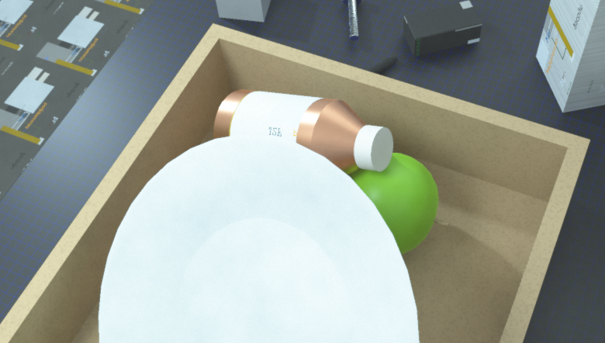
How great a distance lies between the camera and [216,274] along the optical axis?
0.50 meters

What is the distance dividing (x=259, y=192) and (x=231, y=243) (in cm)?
4.0

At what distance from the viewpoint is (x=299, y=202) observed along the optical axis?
46.4cm

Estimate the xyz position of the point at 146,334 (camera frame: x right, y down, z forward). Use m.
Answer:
(-0.100, 0.105, 0.519)

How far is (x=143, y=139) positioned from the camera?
0.58 metres

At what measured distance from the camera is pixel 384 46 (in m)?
0.72

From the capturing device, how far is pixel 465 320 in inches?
22.26

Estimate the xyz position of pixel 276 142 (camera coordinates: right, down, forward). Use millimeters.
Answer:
(-15, -17, 458)

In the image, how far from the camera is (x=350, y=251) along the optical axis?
1.456 ft

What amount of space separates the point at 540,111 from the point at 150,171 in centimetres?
32.1

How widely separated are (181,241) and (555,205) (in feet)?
0.81

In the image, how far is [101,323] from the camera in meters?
0.52

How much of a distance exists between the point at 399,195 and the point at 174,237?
0.15 metres

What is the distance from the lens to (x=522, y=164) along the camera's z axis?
591mm

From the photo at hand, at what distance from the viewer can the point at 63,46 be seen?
1786 mm

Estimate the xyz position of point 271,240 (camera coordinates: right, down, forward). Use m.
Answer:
(-0.019, 0.041, 0.480)

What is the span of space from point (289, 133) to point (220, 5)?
0.781 feet

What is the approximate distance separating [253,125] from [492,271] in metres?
0.20
